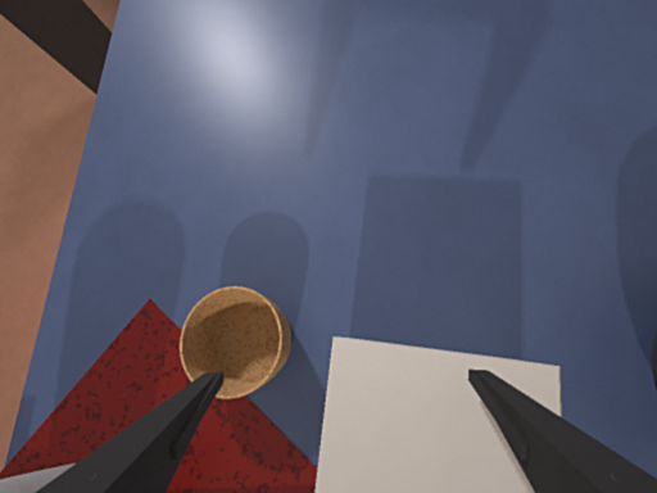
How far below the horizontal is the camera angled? Approx. 72 degrees
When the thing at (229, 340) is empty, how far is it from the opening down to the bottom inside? Approx. 3.0cm
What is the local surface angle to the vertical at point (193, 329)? Approx. 5 degrees
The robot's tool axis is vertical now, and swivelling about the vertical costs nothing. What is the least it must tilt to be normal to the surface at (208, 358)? Approx. 81 degrees
